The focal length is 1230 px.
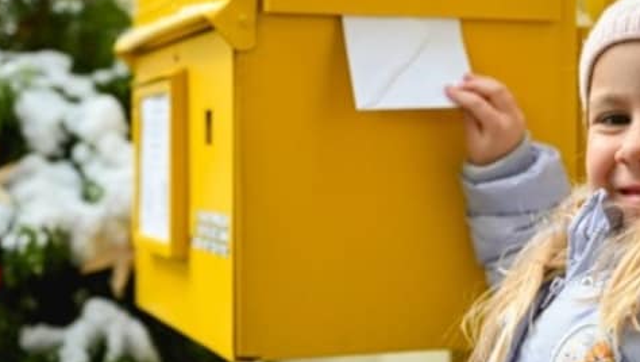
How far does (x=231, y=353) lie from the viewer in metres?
1.32

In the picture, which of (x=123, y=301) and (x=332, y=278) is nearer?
(x=332, y=278)

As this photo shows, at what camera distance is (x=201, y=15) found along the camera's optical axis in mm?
1329

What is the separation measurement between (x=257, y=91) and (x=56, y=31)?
117 centimetres

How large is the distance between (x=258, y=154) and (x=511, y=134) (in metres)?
0.28

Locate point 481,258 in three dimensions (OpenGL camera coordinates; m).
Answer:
(0.18, -0.09, -1.37)

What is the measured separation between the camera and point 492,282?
4.53 ft

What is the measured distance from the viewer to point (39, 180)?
2133 mm

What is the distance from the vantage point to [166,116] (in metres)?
1.55

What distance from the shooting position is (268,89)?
1.30m

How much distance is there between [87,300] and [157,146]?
667 mm

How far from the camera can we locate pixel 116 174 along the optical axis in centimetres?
212

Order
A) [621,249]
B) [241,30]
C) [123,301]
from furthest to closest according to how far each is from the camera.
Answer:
[123,301] > [241,30] > [621,249]

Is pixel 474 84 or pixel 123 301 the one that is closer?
pixel 474 84

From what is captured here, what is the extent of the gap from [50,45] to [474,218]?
1261 mm

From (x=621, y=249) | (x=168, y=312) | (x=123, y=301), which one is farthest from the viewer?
(x=123, y=301)

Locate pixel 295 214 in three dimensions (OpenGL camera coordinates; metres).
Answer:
(-0.03, -0.04, -1.32)

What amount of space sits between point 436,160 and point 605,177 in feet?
1.31

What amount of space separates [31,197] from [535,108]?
103 cm

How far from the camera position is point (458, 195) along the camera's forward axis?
138 centimetres

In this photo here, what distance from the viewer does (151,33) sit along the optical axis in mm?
1579

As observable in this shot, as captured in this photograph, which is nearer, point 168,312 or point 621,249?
point 621,249

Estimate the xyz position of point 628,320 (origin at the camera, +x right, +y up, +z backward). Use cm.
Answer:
(22, -10, -88)
